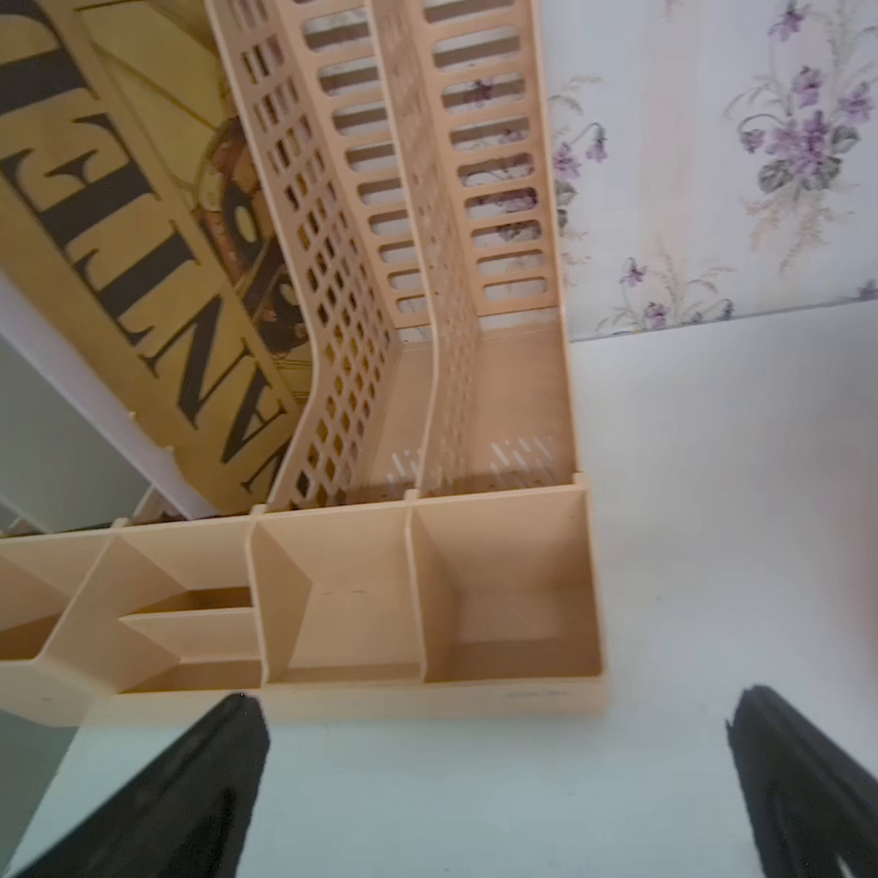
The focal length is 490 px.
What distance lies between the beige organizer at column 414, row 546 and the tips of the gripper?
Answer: 136 mm
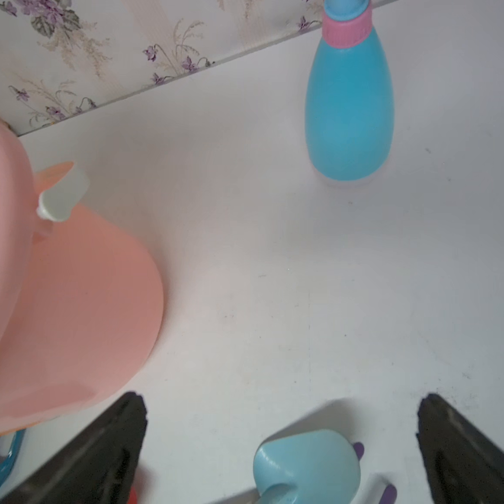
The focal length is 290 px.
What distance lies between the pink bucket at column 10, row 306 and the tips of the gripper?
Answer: 139 mm
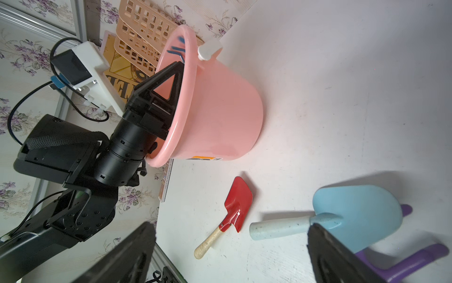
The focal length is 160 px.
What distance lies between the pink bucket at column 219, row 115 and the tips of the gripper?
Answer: 169 mm
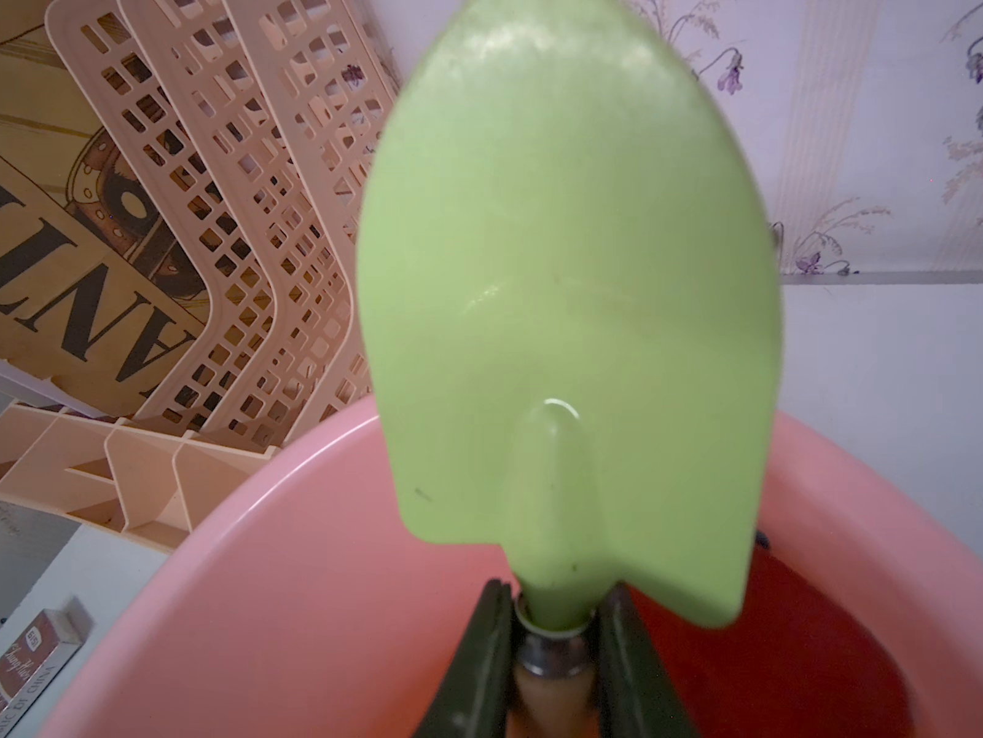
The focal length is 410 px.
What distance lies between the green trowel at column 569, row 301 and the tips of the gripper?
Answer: 68 mm
